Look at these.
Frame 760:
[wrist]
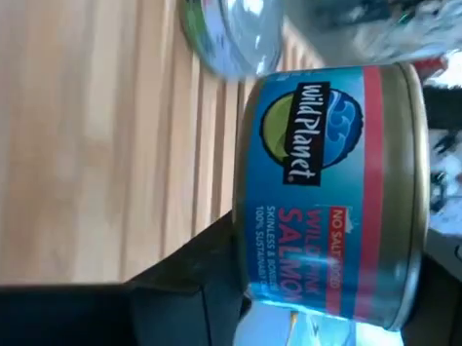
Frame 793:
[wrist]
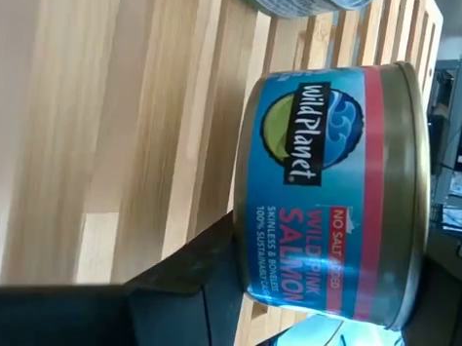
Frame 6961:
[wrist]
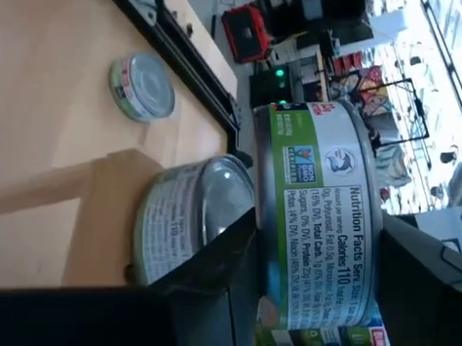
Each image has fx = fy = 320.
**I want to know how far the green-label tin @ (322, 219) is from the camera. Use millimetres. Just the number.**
85

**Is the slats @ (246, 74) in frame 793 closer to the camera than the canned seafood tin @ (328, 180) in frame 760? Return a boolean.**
false

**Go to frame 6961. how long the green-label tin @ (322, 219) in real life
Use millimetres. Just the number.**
67

